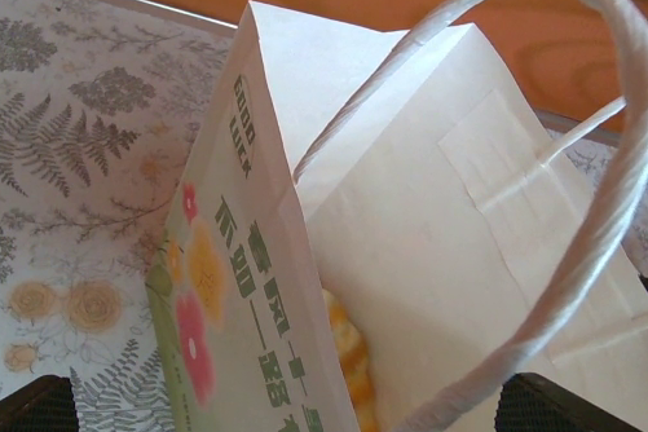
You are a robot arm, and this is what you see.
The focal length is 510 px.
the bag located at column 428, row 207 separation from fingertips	19.4 cm
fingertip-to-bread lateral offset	4.1 cm to the right
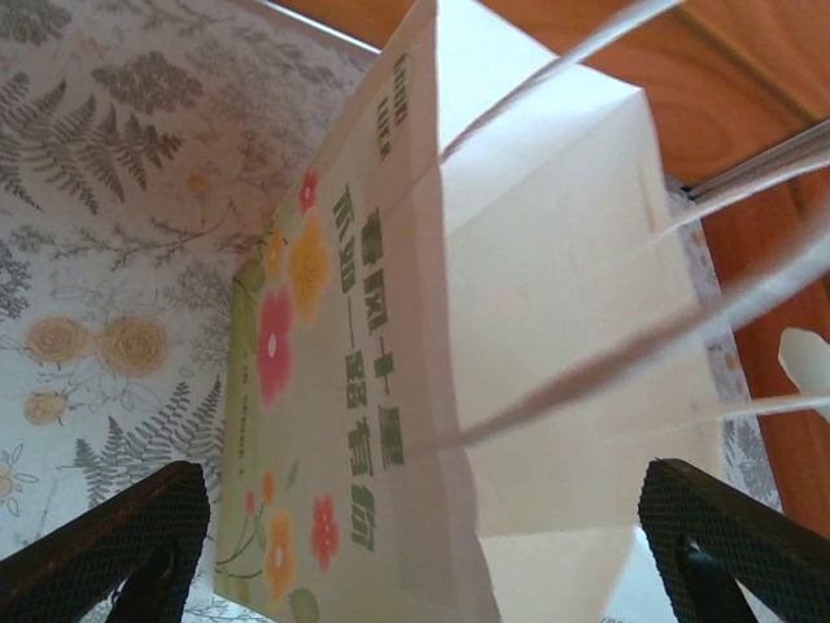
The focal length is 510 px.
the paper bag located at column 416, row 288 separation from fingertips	6.4 cm
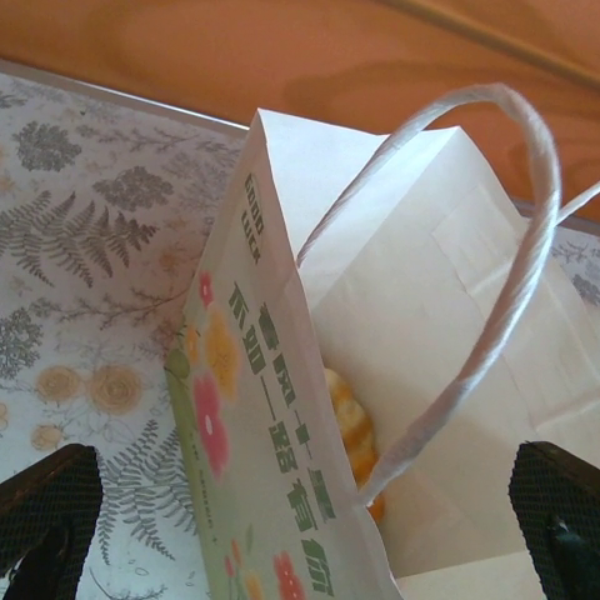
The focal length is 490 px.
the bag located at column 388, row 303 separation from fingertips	22.5 cm
